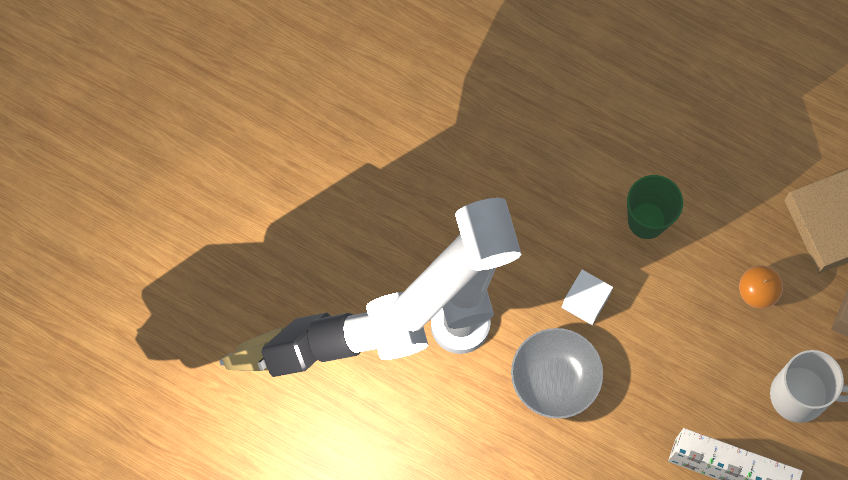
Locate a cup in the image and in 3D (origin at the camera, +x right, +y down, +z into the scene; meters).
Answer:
(653, 205), at (0.357, -0.054, 3.160)

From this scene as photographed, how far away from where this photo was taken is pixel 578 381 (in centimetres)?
308.2

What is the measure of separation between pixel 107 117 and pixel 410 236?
514mm

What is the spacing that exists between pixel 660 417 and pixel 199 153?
82.2 cm

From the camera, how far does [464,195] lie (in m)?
3.164

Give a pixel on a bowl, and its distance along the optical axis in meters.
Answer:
(557,373), 3.086 meters

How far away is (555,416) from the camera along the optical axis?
9.935ft

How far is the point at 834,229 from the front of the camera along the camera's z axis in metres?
3.110

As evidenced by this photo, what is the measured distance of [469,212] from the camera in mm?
2610

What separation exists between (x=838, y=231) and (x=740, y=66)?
1.039 ft

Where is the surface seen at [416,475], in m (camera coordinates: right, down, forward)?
(-0.011, 0.353, 3.045)

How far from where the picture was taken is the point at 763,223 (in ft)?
10.363

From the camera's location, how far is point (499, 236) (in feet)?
8.521

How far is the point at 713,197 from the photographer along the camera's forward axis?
3.169 meters

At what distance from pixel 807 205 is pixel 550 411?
0.510m

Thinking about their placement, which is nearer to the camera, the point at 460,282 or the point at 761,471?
the point at 460,282

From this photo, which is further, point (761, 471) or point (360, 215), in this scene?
point (360, 215)

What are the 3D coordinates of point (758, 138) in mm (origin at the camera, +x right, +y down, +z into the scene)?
(526, -160, 3196)
